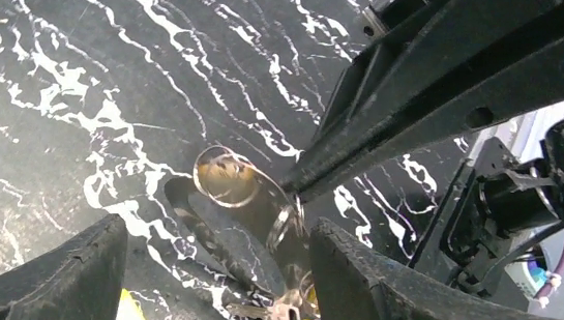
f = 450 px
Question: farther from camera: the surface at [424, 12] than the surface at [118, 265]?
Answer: yes

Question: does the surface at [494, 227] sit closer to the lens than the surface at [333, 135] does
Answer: no

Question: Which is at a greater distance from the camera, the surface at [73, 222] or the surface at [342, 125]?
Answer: the surface at [73, 222]

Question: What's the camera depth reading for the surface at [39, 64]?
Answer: about 267 mm

